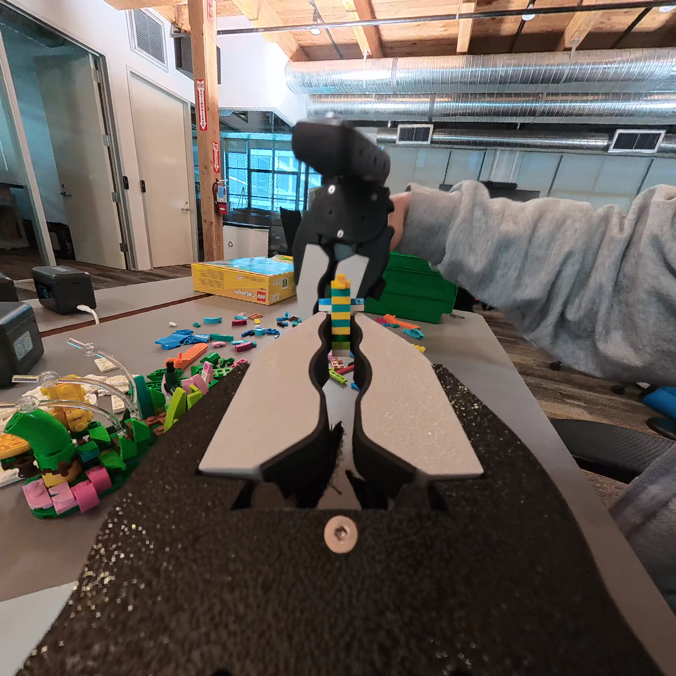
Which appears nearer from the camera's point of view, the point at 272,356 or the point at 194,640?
the point at 194,640

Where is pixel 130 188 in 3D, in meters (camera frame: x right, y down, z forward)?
(-2.722, -1.957, 3.714)

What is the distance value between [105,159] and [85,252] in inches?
53.50

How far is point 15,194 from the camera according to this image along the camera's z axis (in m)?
2.814

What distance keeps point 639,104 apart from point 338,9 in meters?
4.135

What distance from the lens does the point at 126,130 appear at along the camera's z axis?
11.654 feet

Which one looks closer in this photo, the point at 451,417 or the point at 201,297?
the point at 451,417

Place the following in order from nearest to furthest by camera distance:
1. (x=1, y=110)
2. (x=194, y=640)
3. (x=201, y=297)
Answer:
(x=194, y=640), (x=201, y=297), (x=1, y=110)

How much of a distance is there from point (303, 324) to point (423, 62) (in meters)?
5.220

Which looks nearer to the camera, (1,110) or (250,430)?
(250,430)

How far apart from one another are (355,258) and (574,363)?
0.271m

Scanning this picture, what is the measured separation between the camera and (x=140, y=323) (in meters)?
0.424

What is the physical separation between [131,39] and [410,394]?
17.870 ft

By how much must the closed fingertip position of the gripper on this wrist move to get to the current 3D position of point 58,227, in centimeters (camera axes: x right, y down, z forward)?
(-385.9, -152.0, 377.4)

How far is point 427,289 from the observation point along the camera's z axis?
0.566 metres

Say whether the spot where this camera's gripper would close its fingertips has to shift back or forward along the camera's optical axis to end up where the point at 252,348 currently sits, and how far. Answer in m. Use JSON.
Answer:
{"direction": "forward", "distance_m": 0.243}

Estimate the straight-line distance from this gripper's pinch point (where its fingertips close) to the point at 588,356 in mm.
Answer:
307

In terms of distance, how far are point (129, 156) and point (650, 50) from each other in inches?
245.04

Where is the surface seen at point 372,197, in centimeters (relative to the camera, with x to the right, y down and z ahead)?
(3.0, -12.3, 24.9)

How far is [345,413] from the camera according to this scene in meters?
0.271

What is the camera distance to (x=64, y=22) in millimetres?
2817

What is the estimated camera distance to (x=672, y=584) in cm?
21.5

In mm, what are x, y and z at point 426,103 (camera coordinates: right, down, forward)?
(1391, -3666, 4438)

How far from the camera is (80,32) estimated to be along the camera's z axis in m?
2.945

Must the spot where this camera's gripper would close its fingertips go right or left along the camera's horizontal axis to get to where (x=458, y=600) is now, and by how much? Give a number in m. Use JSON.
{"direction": "right", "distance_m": 0.018}

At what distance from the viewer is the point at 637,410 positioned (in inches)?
70.79

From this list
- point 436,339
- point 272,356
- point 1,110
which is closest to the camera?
point 272,356
